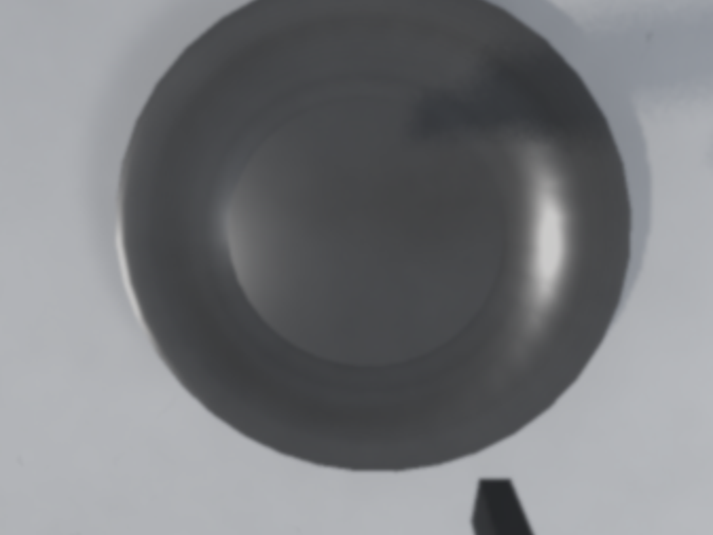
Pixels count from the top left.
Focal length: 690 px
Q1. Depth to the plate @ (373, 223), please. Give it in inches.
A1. 8.6 in

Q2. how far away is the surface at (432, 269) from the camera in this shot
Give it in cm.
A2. 22.2 cm

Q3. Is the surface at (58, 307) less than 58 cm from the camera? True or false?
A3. true

